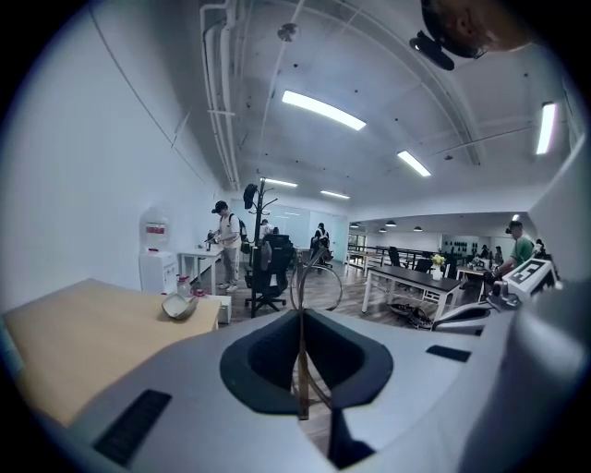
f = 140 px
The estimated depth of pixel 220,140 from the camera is 2.0 metres.
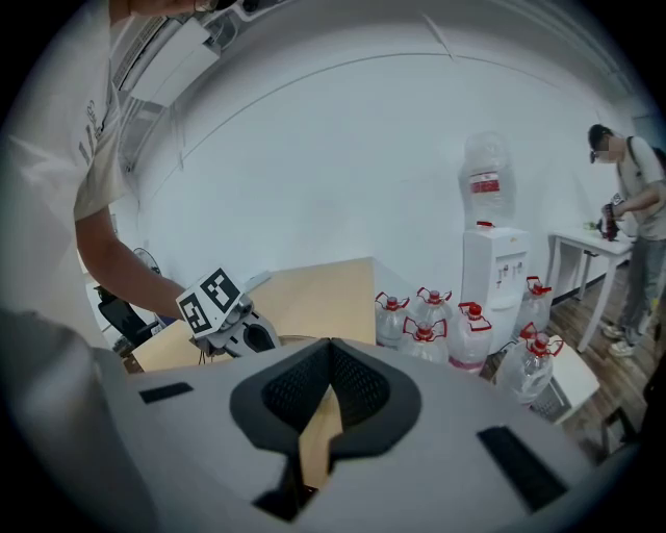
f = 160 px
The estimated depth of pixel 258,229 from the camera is 1.2 metres.
